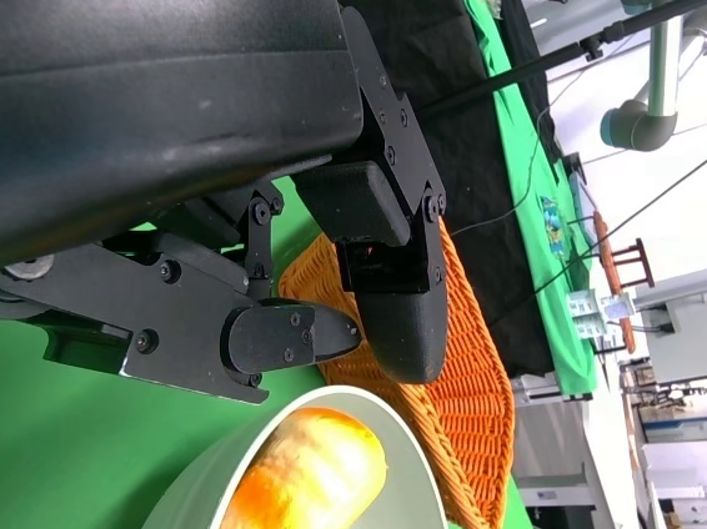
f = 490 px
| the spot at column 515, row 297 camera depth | 1.01 m |
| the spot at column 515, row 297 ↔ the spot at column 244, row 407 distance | 0.81 m |
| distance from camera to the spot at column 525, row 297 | 1.01 m |
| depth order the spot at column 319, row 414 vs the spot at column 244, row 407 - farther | the spot at column 244, row 407 |
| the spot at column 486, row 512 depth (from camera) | 0.40 m |
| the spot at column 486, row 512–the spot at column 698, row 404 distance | 5.20 m |
